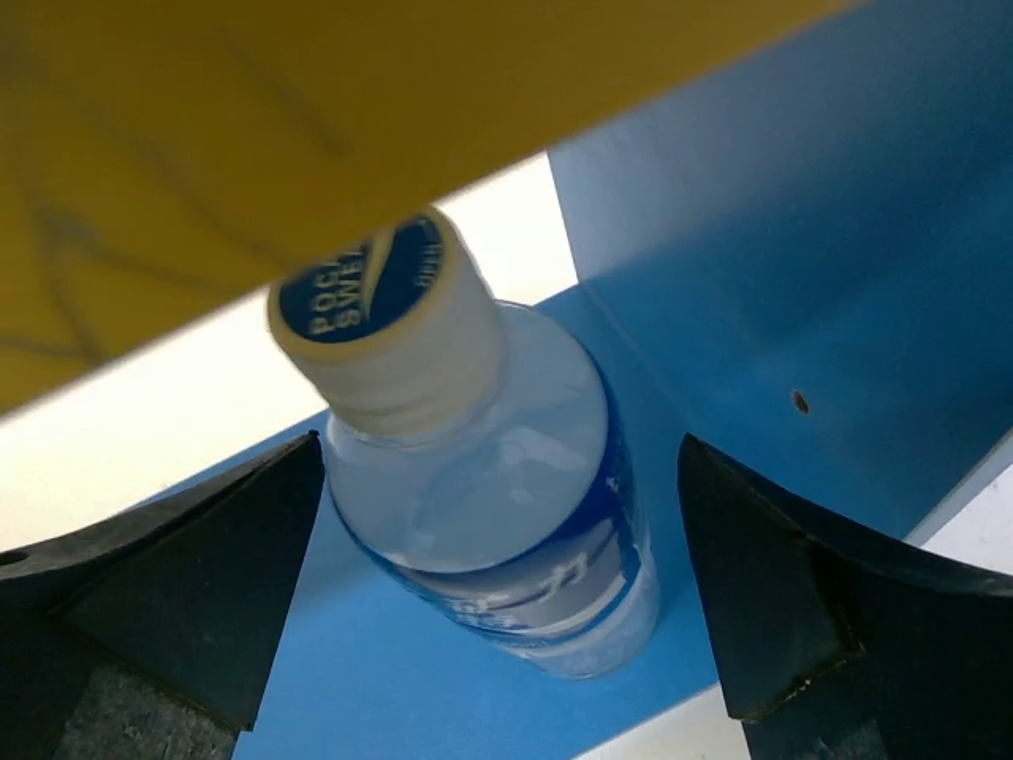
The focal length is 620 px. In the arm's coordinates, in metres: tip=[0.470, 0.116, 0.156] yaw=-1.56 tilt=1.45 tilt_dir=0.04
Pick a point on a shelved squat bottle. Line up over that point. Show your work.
Shelved squat bottle: at (480, 475)
Where the gripper would land: (497, 453)
Offset right in the picture ≈ 0.007 m (as if seen from straight overhead; perspective puts the point's pixel left of the landing spot)
Offset up in the picture ≈ -0.018 m
Picture right, in the arm's axes = (cos(yaw), sin(yaw)) = (cos(-1.56), sin(-1.56)) = (0.011, -1.000)
Picture up, in the arm's axes = (-sin(yaw), cos(yaw)) = (1.000, 0.011)
Move = offset right × picture right + offset up × picture up = 0.007 × (0.011, -1.000) + (-0.018) × (1.000, 0.011) = (-0.018, -0.007) m
New position = tip + move = (0.470, 0.116) + (-0.018, -0.007) = (0.452, 0.109) m
Length of the move = √((-0.018)² + (-0.007)²) = 0.019 m
Lined up before moving (within 0.02 m)? 0.019 < 0.02, so yes
